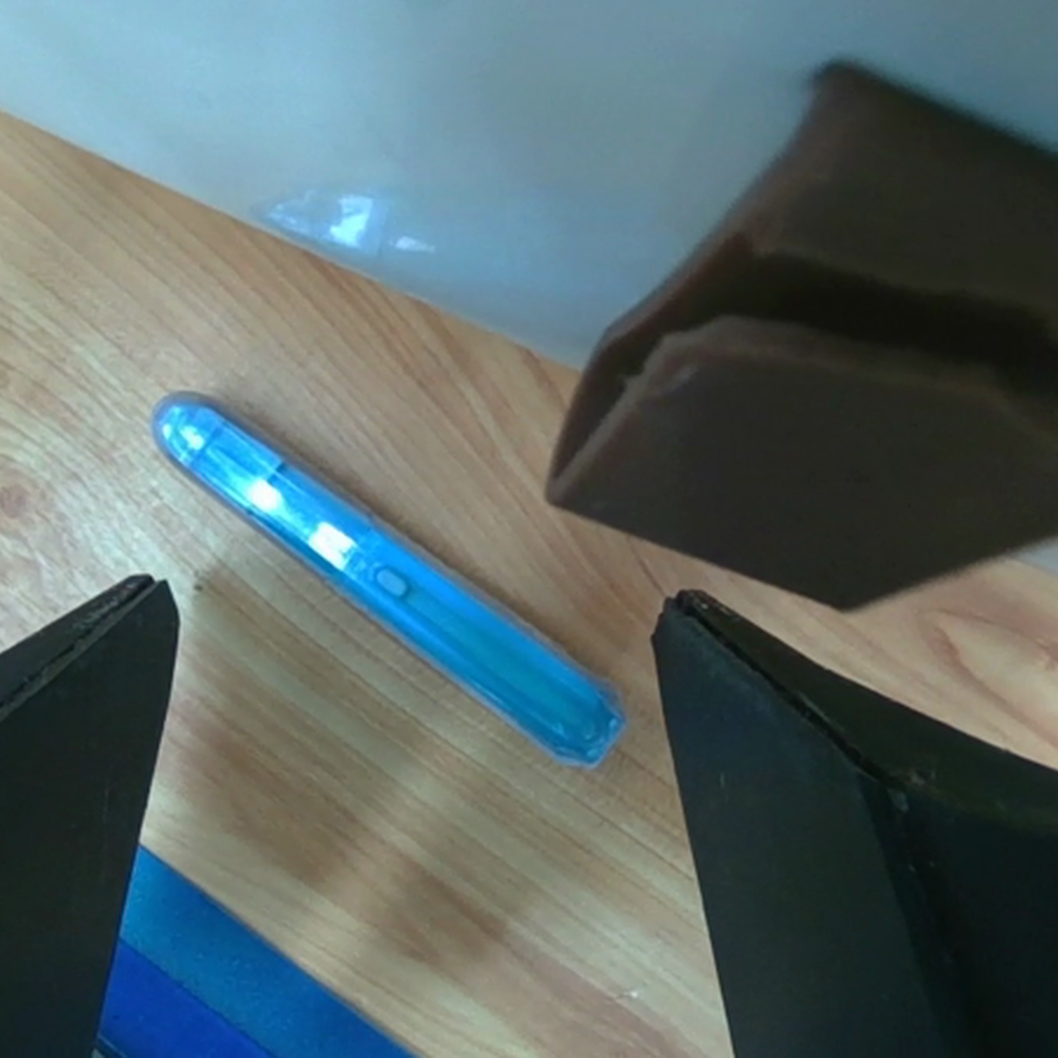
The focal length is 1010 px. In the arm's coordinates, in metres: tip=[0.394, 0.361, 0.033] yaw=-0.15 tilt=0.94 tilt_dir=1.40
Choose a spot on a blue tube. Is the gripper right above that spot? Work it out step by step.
Blue tube: pixel (455, 626)
Where the gripper would land: (413, 606)
Gap right in the picture: about 0.007 m
Gap up in the picture: about -0.003 m
Picture right, in the arm's axes = (cos(yaw), sin(yaw)) = (cos(-0.15), sin(-0.15)) = (0.989, -0.149)
Picture up, in the arm's axes = (-sin(yaw), cos(yaw)) = (0.149, 0.989)
Move = gap right * picture right + gap up * picture up = 0.007 * (0.989, -0.149) + (-0.003) * (0.149, 0.989) = (0.006, -0.004) m
New position = tip + move = (0.394, 0.361) + (0.006, -0.004) = (0.400, 0.357) m
Length of the move = sqrt(0.006^2 + (-0.004)^2) = 0.007 m
Lined up (within 0.02 m)? 0.007 < 0.02, so yes
